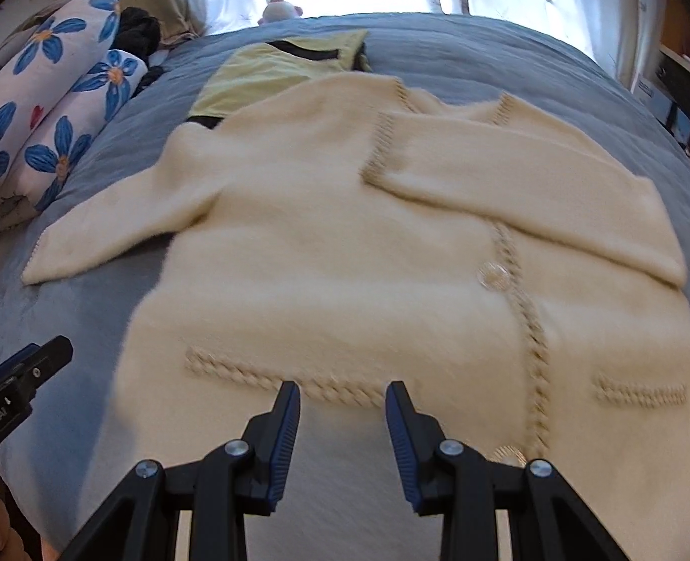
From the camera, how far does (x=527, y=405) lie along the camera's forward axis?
125mm

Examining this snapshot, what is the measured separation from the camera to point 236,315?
0.601 ft

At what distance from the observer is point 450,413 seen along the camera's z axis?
0.133 m

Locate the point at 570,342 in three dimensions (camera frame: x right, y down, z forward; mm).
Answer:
(128, 32, 137)

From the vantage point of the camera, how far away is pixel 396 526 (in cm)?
11.3

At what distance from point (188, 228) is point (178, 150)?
0.123 meters

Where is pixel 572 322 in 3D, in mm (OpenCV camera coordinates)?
(140, 22, 148)

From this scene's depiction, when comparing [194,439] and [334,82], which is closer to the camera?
[194,439]

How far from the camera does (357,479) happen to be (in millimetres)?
129

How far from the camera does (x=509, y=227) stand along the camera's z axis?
217 mm

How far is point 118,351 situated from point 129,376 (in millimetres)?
45

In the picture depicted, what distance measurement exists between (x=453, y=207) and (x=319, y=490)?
0.211 m

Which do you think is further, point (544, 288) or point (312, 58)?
point (312, 58)

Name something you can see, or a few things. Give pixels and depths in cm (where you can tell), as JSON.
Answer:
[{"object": "clear button", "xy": [493, 276]}, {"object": "cream cardigan", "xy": [341, 265], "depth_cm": 19.4}]

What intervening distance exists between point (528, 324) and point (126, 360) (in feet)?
0.877

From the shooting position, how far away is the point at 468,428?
12.8 cm

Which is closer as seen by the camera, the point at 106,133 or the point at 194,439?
the point at 194,439

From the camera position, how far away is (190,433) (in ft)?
0.474
